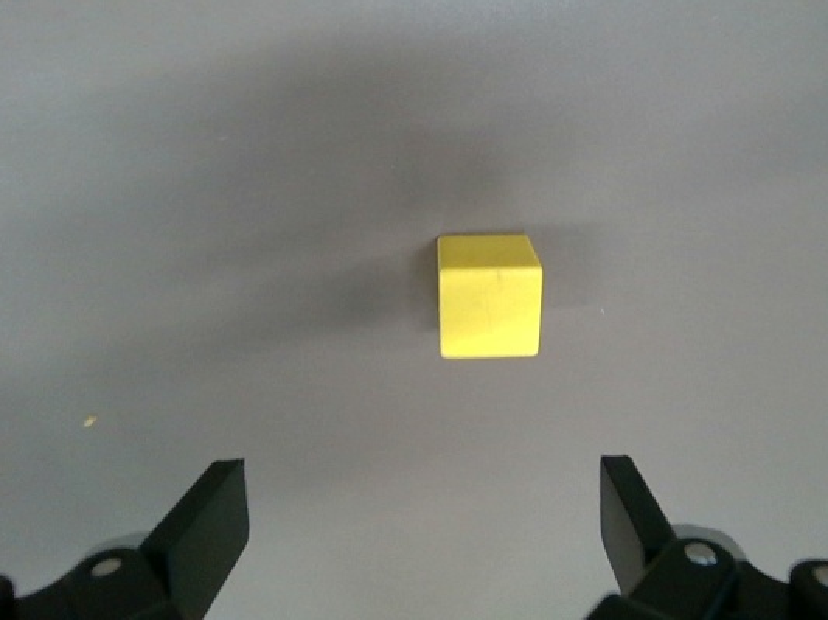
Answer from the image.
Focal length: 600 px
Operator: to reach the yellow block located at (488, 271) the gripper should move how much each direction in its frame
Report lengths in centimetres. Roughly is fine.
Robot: 2 cm right; 3 cm up; 13 cm forward
